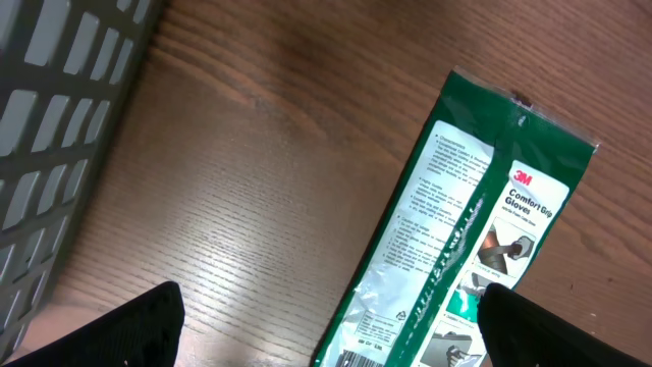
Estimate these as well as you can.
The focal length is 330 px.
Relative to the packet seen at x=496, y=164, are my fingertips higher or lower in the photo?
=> Lower.
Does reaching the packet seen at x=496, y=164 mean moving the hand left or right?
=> Right.
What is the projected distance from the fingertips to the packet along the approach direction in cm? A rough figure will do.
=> 17 cm.
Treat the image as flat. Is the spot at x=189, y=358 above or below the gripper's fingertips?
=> Below.
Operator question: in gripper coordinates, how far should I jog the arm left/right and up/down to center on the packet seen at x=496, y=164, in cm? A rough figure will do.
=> 13 cm right, 3 cm down.
